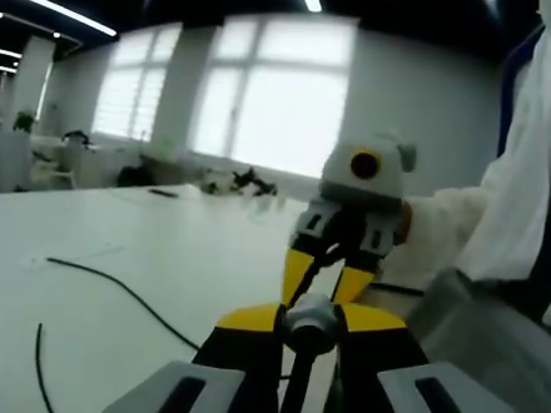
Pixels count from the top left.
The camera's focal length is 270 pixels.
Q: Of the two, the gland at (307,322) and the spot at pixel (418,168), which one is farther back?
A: spot at pixel (418,168)
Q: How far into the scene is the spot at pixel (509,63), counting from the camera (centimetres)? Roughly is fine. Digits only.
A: 147
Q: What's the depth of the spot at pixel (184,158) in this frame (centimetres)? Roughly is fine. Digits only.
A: 269
